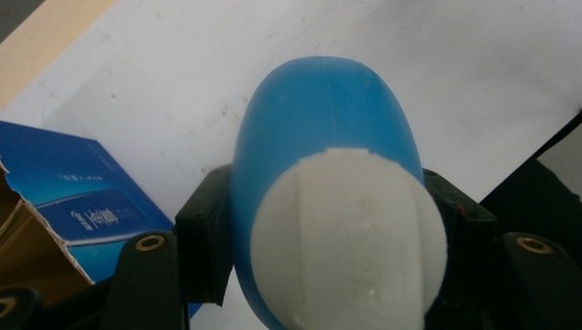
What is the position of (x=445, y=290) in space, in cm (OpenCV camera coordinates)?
(4.0, 3.3, 7.7)

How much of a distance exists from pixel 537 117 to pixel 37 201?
515mm

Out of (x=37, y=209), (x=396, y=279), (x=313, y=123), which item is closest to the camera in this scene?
(x=396, y=279)

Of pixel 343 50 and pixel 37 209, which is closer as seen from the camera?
pixel 37 209

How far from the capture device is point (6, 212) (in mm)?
320

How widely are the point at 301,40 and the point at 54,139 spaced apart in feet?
0.977

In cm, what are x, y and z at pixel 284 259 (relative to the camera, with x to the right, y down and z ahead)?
(-0.1, 1.8, 5.7)

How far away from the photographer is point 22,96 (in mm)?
394

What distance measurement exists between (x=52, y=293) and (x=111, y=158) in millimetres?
161

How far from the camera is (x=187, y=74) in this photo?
381 mm

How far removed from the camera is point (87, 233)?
24.4 centimetres

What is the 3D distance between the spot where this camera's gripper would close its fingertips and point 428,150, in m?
0.297

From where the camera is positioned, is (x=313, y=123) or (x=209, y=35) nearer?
(x=313, y=123)

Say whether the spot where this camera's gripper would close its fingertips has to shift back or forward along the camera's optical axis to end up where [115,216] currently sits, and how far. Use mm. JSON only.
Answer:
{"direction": "forward", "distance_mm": 177}

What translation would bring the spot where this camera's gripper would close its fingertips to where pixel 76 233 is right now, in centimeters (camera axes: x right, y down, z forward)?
(-18.0, 4.6, 12.1)

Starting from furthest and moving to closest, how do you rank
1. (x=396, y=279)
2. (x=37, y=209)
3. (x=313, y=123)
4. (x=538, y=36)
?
(x=538, y=36) > (x=37, y=209) > (x=313, y=123) > (x=396, y=279)

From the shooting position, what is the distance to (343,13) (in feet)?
1.223

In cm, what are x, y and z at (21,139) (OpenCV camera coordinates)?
(-24.2, -2.3, 26.5)

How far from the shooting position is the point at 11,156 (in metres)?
0.239

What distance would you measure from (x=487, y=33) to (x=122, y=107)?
46.9 centimetres

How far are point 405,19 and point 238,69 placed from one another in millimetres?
218

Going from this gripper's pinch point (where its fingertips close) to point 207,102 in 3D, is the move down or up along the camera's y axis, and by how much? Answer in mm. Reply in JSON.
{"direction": "up", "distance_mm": 88}

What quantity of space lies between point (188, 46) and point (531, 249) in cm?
40.6

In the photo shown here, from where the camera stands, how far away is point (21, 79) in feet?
1.342

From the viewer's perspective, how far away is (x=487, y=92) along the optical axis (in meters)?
0.361

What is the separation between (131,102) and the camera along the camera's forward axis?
385 millimetres

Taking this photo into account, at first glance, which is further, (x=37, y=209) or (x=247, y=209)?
(x=37, y=209)
